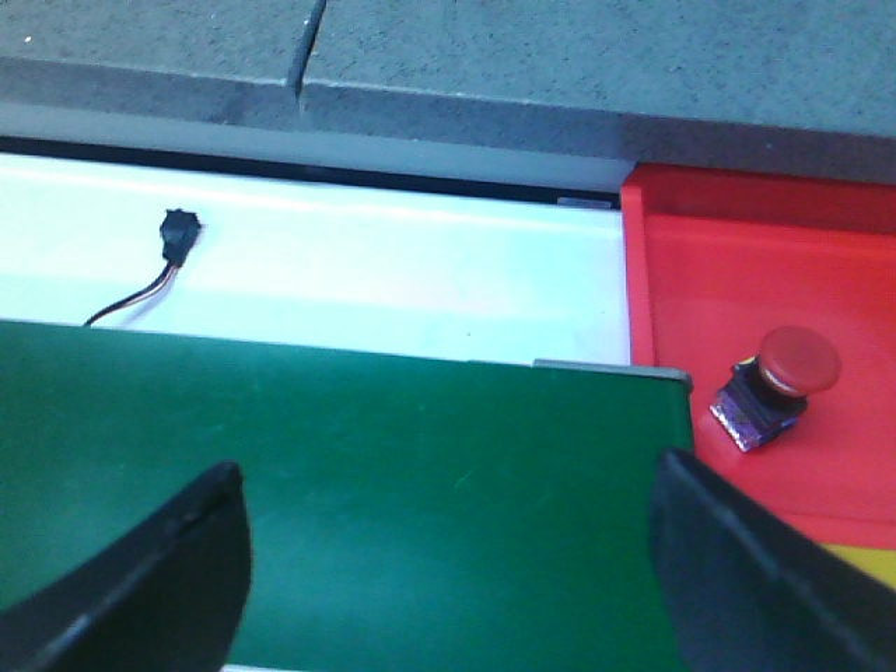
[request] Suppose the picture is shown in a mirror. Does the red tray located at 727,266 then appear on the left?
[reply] Yes.
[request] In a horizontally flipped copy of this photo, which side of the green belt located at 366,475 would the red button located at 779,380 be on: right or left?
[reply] Left.
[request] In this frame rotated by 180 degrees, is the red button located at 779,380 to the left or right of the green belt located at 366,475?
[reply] Left.
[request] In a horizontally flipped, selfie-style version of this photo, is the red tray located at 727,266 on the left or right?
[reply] Left.
